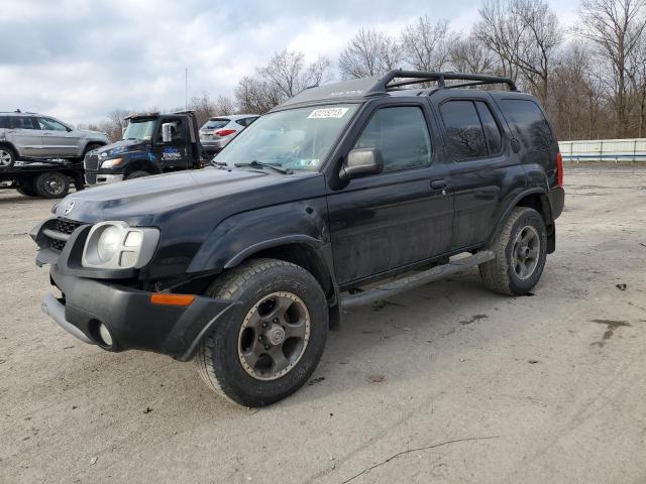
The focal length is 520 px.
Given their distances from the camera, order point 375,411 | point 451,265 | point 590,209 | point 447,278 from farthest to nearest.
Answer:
point 590,209
point 447,278
point 451,265
point 375,411

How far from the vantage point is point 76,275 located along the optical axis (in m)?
2.84

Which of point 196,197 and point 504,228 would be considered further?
point 504,228

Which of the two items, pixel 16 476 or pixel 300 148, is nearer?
pixel 16 476

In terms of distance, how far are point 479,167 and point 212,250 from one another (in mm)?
2649

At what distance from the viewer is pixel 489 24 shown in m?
47.8

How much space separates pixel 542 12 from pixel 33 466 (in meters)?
52.7

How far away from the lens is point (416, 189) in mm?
3934

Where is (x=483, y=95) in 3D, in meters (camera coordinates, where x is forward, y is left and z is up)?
(4.82, -1.49, 1.36)

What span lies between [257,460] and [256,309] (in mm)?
816

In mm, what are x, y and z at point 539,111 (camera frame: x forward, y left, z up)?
(5426, -2258, 1364)

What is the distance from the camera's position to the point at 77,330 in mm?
2936

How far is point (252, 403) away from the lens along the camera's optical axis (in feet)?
9.97

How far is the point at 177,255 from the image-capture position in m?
2.76

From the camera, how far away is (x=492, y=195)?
460cm

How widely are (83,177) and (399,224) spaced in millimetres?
15416

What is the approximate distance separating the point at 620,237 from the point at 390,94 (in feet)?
17.9

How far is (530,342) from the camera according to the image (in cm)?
392

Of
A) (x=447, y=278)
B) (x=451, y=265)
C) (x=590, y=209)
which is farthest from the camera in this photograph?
(x=590, y=209)

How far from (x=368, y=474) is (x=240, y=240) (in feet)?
4.56

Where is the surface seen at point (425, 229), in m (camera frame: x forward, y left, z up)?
(4.04, -0.80, 0.10)

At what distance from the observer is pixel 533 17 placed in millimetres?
46469

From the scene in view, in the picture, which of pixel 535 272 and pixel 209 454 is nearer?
pixel 209 454
